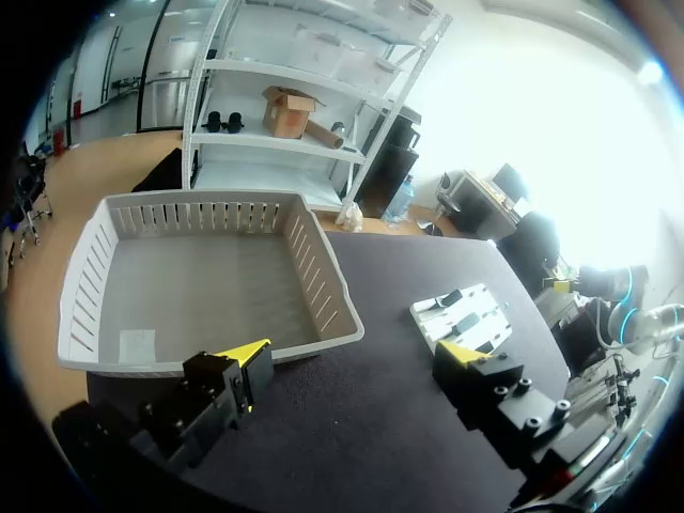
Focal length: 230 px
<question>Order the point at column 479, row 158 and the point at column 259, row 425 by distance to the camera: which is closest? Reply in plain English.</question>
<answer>Comparing the point at column 479, row 158 with the point at column 259, row 425, the nearer to the camera is the point at column 259, row 425.</answer>
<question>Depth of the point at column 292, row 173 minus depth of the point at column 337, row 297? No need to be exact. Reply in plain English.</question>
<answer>Depth-wise, the point at column 292, row 173 exceeds the point at column 337, row 297 by 5 ft.</answer>
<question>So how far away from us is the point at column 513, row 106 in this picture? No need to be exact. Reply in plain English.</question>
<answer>The point at column 513, row 106 has a depth from the camera of 5 ft.</answer>
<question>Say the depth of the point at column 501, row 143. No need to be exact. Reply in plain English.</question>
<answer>The estimated depth of the point at column 501, row 143 from the camera is 7 ft.</answer>
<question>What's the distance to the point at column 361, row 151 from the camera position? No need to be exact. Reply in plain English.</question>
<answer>Relative to the camera, the point at column 361, row 151 sits at a depth of 6 ft.</answer>
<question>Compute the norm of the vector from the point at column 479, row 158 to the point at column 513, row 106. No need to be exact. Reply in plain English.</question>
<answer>The point at column 513, row 106 lies at a distance from the point at column 479, row 158 of about 3 ft.</answer>
